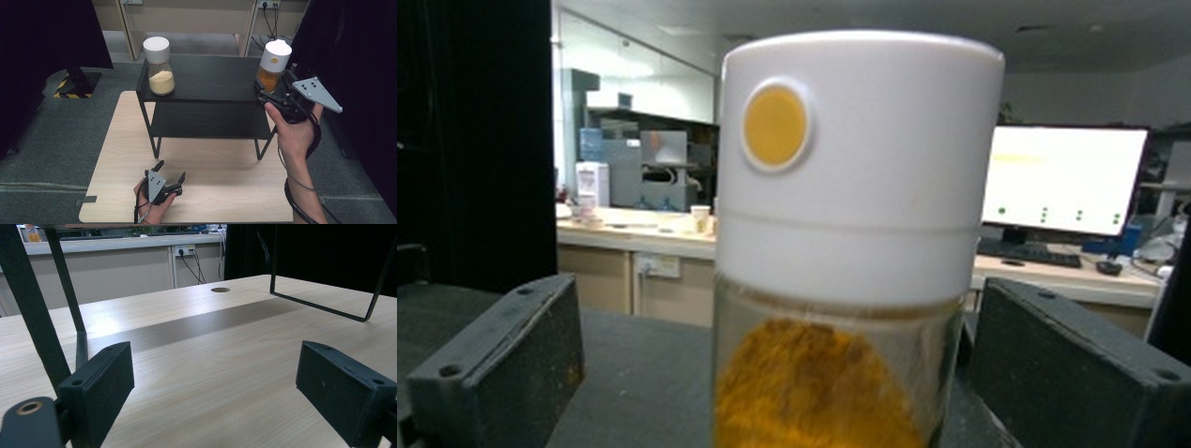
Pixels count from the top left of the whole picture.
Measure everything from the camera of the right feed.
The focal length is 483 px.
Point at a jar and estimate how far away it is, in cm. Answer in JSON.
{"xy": [860, 200], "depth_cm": 7.8}
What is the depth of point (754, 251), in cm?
8.8
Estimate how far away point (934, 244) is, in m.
0.082
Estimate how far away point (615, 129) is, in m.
5.070
